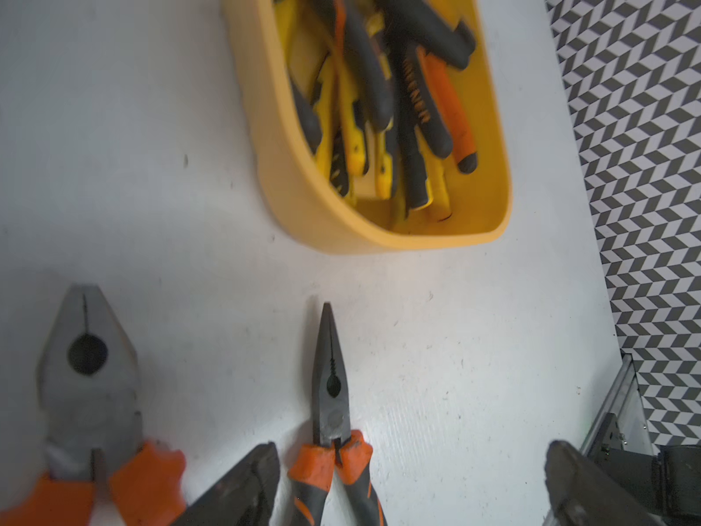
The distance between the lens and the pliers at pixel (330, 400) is 16 centimeters.
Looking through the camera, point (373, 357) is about 20 centimeters away.
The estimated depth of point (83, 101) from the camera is 14 centimeters.
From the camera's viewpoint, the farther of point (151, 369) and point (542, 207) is point (542, 207).
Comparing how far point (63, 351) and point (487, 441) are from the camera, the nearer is point (63, 351).
